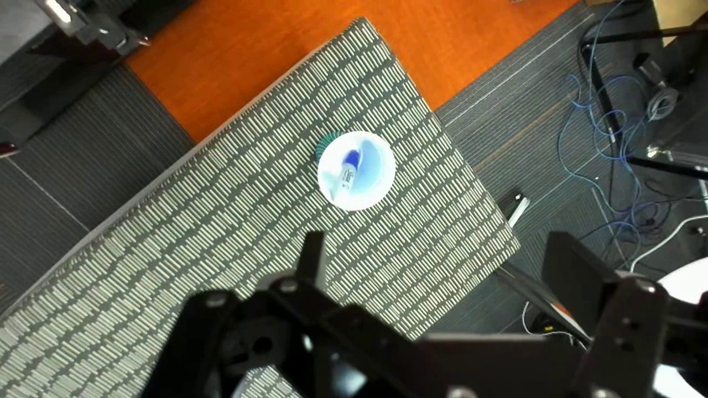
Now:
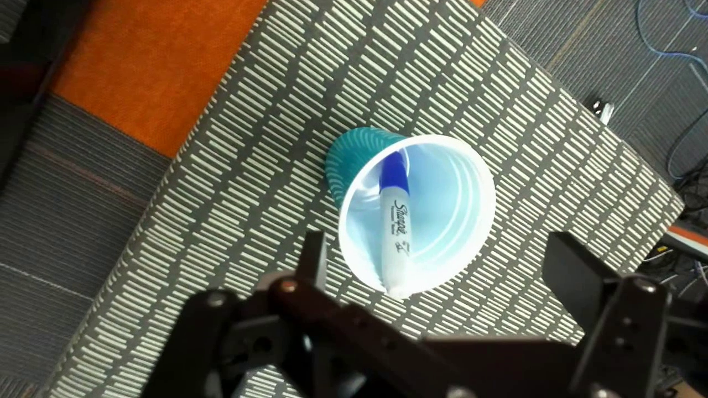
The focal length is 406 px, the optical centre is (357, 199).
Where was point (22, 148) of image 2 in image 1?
[85, 93]
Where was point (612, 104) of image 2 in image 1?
[529, 200]
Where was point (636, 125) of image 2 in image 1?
[545, 222]
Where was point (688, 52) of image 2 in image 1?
[592, 179]
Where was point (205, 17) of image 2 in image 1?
[253, 46]
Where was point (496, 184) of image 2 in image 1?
[406, 190]
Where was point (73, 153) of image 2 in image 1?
[121, 108]
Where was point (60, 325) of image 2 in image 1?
[51, 238]
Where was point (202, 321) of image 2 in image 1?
on the gripper
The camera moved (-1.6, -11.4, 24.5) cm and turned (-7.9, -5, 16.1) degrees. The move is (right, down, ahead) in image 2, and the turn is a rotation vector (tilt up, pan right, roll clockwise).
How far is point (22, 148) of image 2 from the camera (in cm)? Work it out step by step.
In image 1: (85, 93)
Lens distortion: small
With the camera's turn undone = (85, 93) rotated by (7.9, 5, -16.1) degrees = (100, 114)
Shift in x = 100 - 22 = 78 px
Pixels from centre = 100 - 357 = -257 px
Depth = (focal length × move right - pixels from centre × move ahead) / shift = (406 × (-1.6) - (-257) × 24.5) / 78 = (-649.6 - (-6296.5)) / 78 = 5646.9 / 78 = 72.4 cm
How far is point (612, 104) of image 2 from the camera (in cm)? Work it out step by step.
In image 1: (529, 200)
Lens distortion: small
With the camera's turn undone = (529, 200) rotated by (7.9, 5, -16.1) degrees = (561, 87)
Shift in x = 561 - 612 = -51 px
Pixels from centre = 561 - 357 = 204 px
Depth = (focal length × move right - pixels from centre × move ahead) / shift = (406 × (-1.6) - 204 × 24.5) / (-51) = (-649.6 - 4998) / (-51) = -5647.6 / (-51) = 110.7 cm
